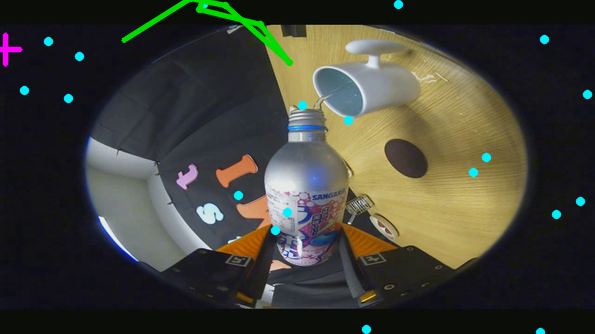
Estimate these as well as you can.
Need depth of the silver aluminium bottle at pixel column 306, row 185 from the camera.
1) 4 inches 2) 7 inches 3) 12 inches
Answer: 1
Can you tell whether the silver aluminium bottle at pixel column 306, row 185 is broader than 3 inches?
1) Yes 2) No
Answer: 2
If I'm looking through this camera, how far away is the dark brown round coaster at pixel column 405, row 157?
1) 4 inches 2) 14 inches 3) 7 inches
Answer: 3
